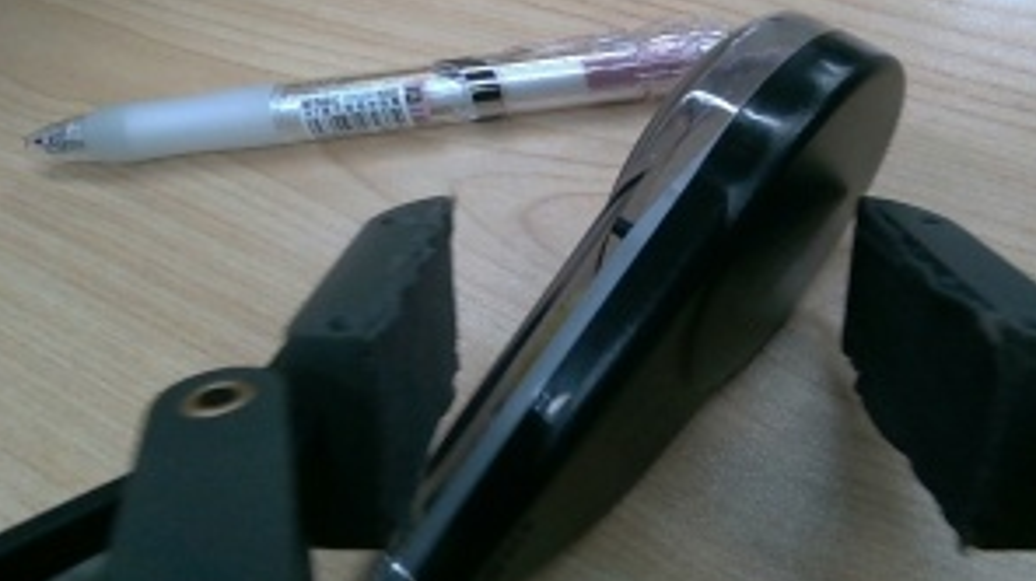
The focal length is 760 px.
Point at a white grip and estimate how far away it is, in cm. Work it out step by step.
Pixel: (187, 127)
Edge pixels: (86, 137), (267, 114)
Size in the image = √((267 - 86)² + (137 - 114)²) = 182 px
True size ≈ 3.6 cm
Distance from the camera = focal length · true size / size in the image = 760 · 3.6 / 182 = 15.0 cm
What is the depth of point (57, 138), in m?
0.15
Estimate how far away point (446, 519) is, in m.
0.07
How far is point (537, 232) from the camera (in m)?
0.13
